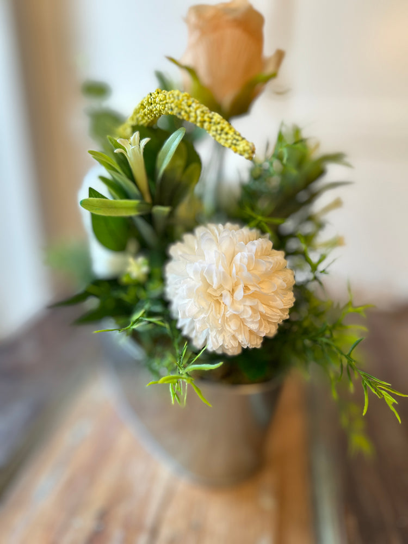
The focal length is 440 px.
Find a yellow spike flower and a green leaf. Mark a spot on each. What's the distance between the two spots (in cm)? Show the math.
Yellow spike flower: at (186, 113), depth ≈ 20.1 cm
Green leaf: at (115, 207), depth ≈ 22.2 cm
Gap in the image plane ≈ 5.5 cm
Depth gap = 22.2 - 20.1 = 2.1 cm
Straight-line distance = √(gap in the image plane² + depth gap²) = √(5.5² + 2.1²) = 5.9 cm
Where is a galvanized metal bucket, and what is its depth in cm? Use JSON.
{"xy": [194, 422], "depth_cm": 31.9}
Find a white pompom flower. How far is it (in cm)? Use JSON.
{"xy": [228, 287], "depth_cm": 19.5}
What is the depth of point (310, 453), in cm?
38.0
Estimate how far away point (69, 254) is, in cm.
37.6
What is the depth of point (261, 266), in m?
0.195
